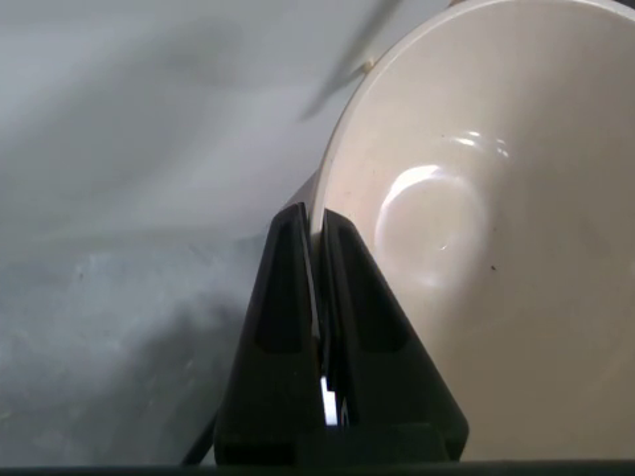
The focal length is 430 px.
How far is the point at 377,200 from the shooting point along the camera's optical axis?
16.2 cm

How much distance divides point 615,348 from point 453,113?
102mm

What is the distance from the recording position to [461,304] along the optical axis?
0.176 m

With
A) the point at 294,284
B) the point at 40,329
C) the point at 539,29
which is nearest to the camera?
the point at 294,284

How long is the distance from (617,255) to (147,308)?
0.680 m

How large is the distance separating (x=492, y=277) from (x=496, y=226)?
0.020m

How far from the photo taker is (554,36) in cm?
14.2

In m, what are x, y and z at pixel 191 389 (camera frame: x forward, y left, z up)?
(0.708, 0.213, -0.255)

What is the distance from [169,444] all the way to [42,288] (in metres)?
0.324

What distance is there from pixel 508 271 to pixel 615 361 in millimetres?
46

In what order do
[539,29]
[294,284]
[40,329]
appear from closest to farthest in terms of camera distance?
1. [294,284]
2. [539,29]
3. [40,329]

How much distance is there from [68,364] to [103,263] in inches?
6.60

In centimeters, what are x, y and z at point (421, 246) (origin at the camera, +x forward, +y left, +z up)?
(17.3, -4.0, -0.3)

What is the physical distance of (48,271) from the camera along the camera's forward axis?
66.1 centimetres

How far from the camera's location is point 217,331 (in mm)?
747

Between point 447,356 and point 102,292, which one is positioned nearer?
point 447,356

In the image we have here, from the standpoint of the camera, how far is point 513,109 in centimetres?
16.4

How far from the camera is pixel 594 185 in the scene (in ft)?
0.562

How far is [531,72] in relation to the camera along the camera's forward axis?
153mm

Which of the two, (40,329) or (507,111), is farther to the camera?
(40,329)

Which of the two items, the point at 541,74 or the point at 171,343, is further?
the point at 171,343

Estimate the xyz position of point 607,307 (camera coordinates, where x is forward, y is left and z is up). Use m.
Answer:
(0.168, -0.107, -0.026)

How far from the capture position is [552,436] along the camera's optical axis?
5.75 inches
